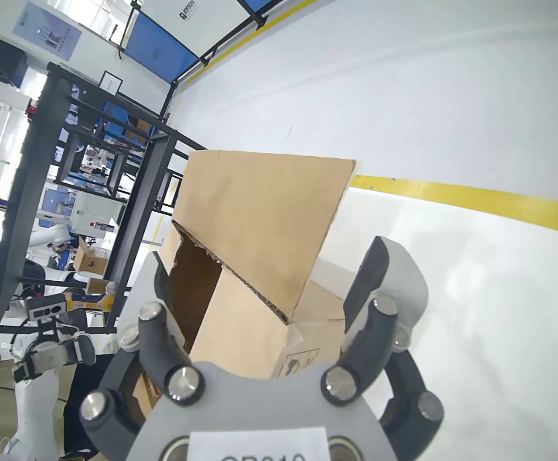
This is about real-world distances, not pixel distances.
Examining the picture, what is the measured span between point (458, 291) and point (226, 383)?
25.0 centimetres

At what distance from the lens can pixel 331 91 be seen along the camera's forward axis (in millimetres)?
1295

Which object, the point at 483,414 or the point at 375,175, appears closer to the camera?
the point at 483,414

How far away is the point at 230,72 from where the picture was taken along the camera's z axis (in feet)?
8.217

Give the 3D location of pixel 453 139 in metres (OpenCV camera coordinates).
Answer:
(0.714, -0.361, 0.781)

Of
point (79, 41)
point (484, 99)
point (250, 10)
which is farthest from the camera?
point (79, 41)

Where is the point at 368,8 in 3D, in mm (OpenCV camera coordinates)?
(632, -1477, 1250)

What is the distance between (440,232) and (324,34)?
1945 millimetres

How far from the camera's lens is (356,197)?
0.309 m

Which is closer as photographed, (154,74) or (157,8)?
(157,8)

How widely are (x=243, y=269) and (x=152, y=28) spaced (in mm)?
4323

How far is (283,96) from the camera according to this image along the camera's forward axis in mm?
1640

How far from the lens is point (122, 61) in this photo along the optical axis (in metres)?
3.623

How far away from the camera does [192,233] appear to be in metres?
0.289

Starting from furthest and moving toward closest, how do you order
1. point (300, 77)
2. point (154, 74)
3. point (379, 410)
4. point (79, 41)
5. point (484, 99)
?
point (154, 74)
point (79, 41)
point (300, 77)
point (484, 99)
point (379, 410)

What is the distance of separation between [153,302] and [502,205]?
99.8 cm

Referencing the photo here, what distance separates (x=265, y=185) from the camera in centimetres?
19.3

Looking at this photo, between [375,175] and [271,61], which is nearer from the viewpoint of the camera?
[375,175]

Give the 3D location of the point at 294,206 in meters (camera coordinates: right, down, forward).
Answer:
(0.016, -0.018, 0.164)

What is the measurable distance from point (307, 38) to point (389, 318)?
2.225 metres

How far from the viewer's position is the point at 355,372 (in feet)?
0.194

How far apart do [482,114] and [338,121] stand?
658mm

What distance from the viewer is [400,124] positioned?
0.942 m
